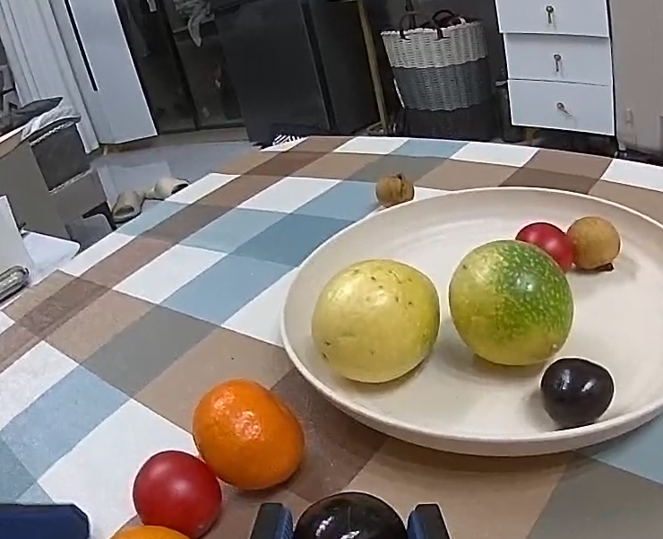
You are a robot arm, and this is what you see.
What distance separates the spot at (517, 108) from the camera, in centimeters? 165.9 centimeters
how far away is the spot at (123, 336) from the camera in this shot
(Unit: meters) 0.317 meters
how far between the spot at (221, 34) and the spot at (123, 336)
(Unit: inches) 86.5 inches
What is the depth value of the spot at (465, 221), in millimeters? 315 millimeters
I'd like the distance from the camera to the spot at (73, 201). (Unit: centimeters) 171.6 centimeters
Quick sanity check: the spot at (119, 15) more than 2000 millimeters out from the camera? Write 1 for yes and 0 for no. 1
